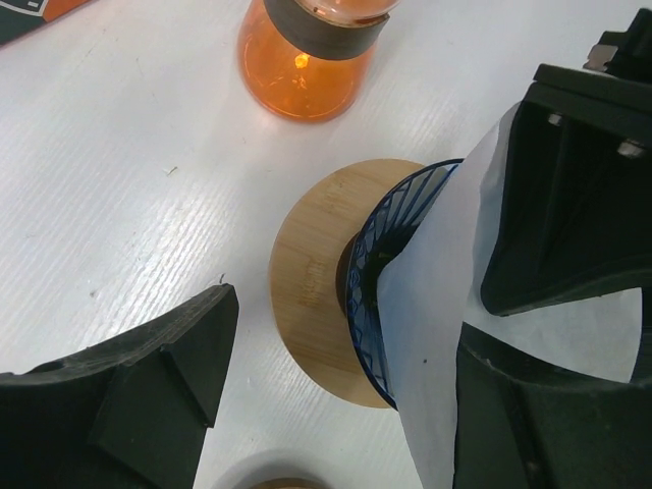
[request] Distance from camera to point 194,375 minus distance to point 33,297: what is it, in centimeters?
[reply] -12.8 centimeters
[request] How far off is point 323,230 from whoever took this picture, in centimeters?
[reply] 18.4 centimeters
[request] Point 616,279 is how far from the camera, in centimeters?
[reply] 10.1 centimeters
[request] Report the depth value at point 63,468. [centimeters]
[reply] 5.9 centimeters
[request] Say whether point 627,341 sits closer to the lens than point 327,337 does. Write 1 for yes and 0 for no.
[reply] 1
